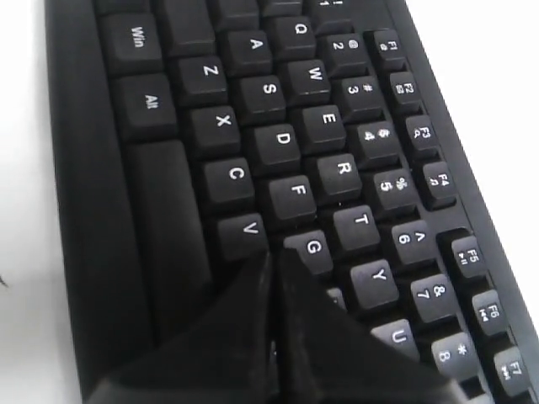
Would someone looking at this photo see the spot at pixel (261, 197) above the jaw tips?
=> Yes.
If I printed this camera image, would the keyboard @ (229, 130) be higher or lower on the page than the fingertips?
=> In the camera image, the keyboard @ (229, 130) appears higher than the fingertips.
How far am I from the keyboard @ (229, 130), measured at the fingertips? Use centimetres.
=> The keyboard @ (229, 130) lies roughly 5.7 cm from the fingertips.
